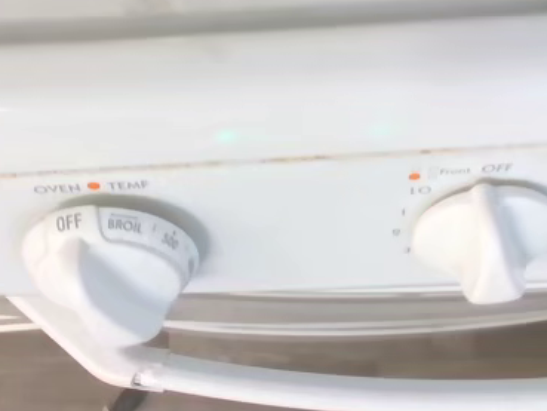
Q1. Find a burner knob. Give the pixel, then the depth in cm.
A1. (489,244), 28.9 centimetres

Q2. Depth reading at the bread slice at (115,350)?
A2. I don't see the bread slice anywhere in the frame.

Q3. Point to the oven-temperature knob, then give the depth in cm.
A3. (111,257), 29.3 centimetres

